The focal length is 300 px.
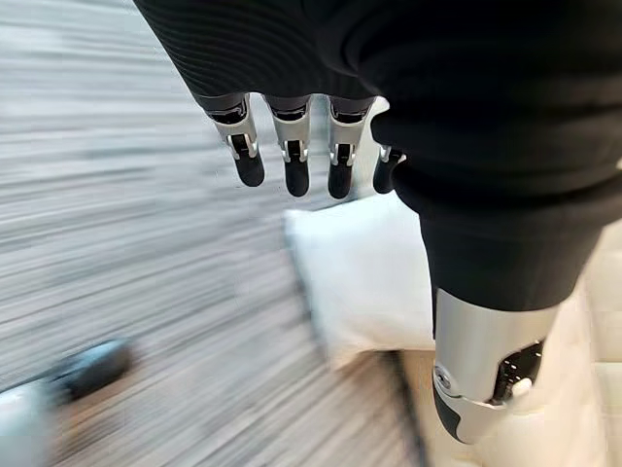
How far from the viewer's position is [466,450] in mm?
730

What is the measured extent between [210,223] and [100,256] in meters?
0.186

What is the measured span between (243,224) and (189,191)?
0.397 ft

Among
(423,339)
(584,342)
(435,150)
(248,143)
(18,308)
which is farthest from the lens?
(584,342)

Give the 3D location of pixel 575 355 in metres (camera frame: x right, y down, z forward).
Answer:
(0.610, 0.251, 0.712)

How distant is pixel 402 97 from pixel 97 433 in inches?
24.36

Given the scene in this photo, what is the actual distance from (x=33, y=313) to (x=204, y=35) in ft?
1.781

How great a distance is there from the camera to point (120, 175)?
51.8cm

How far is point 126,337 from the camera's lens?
1.634 ft

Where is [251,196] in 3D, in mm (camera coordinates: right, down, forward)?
(-142, -115, 656)

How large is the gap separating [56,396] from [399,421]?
815 mm

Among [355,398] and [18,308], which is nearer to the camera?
[18,308]

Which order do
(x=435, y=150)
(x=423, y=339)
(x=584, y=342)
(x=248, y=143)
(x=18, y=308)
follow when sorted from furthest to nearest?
1. (x=584, y=342)
2. (x=423, y=339)
3. (x=18, y=308)
4. (x=248, y=143)
5. (x=435, y=150)

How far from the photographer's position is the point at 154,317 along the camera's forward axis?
0.525 metres

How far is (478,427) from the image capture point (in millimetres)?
91

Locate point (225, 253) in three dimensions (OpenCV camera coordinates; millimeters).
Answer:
(-183, 8, 611)

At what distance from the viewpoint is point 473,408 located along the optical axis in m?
0.080

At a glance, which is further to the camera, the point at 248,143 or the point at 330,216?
the point at 330,216

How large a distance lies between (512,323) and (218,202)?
610 mm

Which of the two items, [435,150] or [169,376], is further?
[169,376]

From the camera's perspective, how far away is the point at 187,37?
0.073 metres

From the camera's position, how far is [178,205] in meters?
0.566

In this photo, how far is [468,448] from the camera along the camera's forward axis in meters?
0.725
